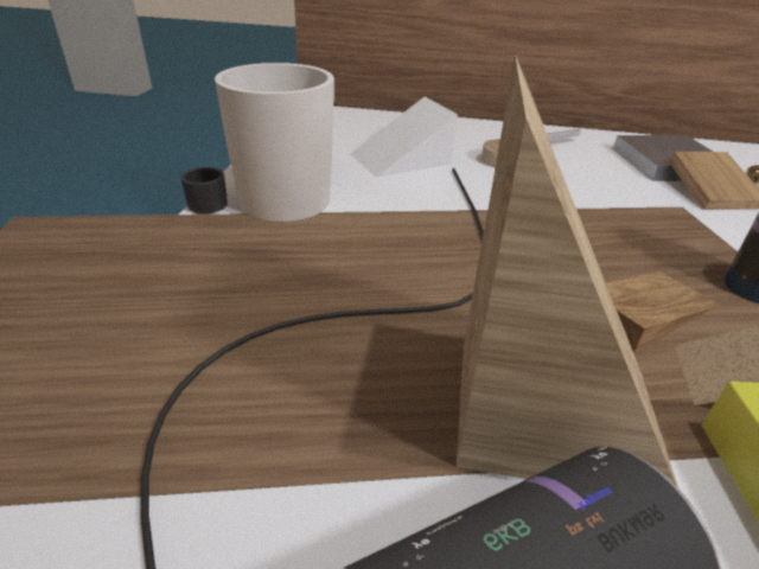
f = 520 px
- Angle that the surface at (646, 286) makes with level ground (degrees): 11
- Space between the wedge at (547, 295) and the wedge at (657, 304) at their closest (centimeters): 1.7
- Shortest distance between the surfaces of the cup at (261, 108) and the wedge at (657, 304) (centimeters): 23.5
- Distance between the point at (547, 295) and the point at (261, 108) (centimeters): 29.0
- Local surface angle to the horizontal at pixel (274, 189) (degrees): 86
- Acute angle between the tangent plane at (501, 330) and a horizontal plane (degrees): 90
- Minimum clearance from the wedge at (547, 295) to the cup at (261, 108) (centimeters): 19.8
